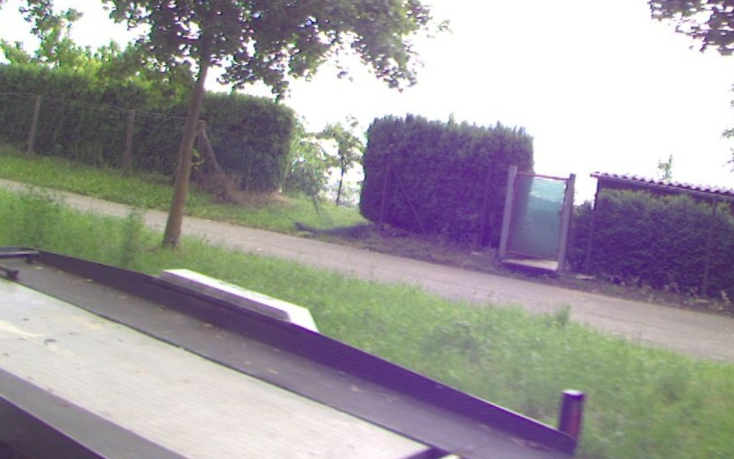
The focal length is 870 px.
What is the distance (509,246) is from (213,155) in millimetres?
7355

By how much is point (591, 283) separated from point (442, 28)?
6.29 metres

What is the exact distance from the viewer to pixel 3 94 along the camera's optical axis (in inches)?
941

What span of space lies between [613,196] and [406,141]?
14.0 feet

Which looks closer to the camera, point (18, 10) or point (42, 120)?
point (18, 10)

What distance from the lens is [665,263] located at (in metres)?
14.6

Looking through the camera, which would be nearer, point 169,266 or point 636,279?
point 169,266

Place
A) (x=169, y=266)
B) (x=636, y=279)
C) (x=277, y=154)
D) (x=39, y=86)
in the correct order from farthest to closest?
(x=39, y=86)
(x=277, y=154)
(x=636, y=279)
(x=169, y=266)

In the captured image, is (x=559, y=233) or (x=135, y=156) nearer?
(x=559, y=233)

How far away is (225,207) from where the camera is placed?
19132 millimetres

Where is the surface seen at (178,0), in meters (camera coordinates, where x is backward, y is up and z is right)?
(-9.38, 2.33, -1.96)

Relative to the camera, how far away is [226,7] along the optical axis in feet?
29.3

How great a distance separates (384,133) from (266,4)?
881 centimetres

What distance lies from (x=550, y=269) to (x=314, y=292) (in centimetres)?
837

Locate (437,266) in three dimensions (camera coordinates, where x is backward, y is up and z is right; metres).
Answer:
(-15.11, -0.63, 1.25)

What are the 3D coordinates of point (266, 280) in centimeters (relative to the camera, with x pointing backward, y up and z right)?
(-837, -45, -91)

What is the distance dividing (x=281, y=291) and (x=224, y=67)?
265cm

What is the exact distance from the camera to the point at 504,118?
52.8ft

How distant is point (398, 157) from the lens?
17.1 metres

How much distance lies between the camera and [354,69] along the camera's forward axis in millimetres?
9226

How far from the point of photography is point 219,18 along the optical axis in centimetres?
1032

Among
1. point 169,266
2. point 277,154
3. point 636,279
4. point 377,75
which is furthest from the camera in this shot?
point 277,154

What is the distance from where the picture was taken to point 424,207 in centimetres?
1676
